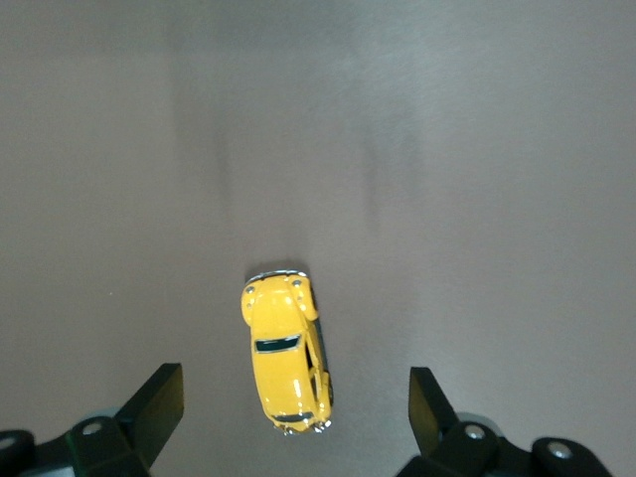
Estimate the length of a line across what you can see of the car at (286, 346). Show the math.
True size ≈ 11.0 cm
Endpoints: (272, 272), (303, 432)
Size in pixels = √((303 - 272)² + (432 - 272)²) = 163 px
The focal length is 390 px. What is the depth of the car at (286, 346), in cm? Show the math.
Depth = focal length · true size / size in pixels = 390 · 11.0 / 163 = 26.3 cm
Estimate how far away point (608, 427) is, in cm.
25.2
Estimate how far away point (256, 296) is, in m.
0.25
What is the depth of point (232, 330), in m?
0.27
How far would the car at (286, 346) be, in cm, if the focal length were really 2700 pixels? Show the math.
Depth = focal length · true size / size in pixels = 2700 · 11.0 / 163 = 182.2 cm
